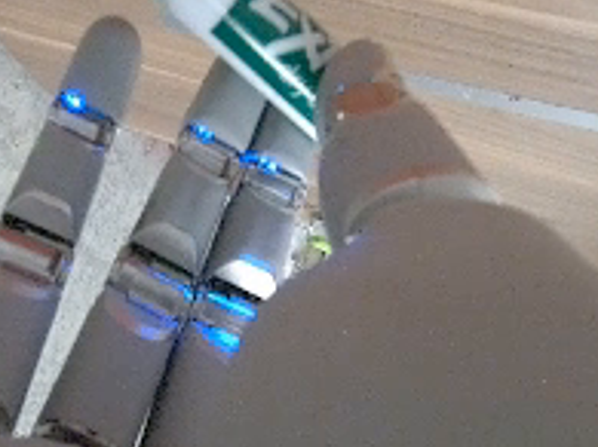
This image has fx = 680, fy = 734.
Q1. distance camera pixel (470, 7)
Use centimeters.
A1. Approximately 37 centimeters.

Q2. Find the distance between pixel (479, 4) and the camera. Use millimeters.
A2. About 362 millimeters from the camera.

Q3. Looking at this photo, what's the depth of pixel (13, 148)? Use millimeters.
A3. Pixel (13, 148) sits about 704 millimeters away.

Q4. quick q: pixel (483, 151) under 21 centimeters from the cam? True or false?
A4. false

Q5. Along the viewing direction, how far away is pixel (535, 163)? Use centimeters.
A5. The depth is 50 centimeters.

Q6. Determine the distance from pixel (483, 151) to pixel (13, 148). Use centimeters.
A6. About 48 centimeters.

